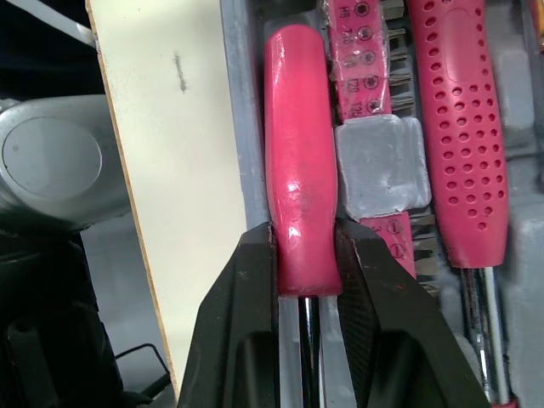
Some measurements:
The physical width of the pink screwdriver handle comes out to 0.8 inches.
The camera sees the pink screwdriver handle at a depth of 3.5 inches.
